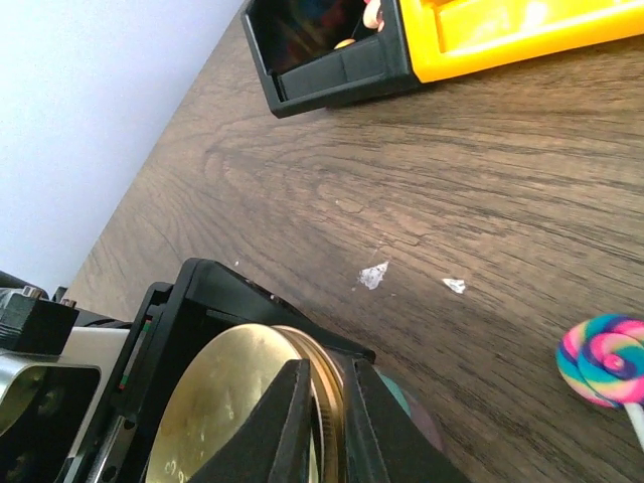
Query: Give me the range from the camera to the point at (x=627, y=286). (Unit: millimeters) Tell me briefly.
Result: Looks like 118 mm.
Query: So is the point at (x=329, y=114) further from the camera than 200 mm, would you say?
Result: Yes
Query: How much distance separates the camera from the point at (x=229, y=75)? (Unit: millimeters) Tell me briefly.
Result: Its depth is about 472 mm.
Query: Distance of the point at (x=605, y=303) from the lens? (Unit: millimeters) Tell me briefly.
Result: 120 mm from the camera.
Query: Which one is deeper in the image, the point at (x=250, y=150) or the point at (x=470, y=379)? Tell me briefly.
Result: The point at (x=250, y=150) is more distant.
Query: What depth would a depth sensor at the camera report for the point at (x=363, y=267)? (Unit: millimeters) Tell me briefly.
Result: Estimated at 195 mm.
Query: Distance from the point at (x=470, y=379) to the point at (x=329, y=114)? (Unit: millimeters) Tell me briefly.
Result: I'd say 203 mm.
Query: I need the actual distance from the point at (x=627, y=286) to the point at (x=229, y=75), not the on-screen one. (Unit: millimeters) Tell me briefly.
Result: approx 460 mm
